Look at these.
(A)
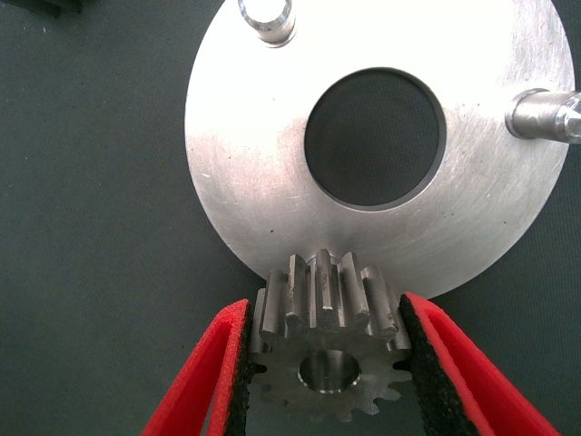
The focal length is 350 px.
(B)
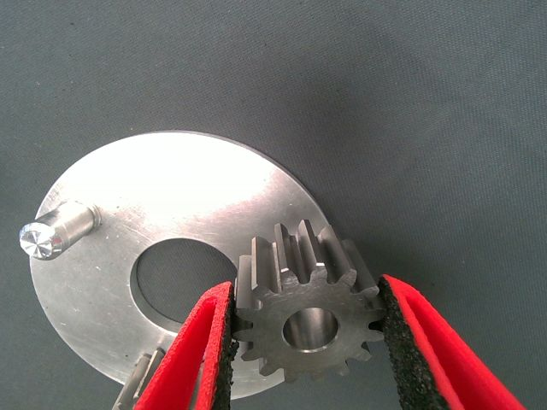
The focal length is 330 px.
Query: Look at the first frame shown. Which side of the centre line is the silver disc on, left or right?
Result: Right.
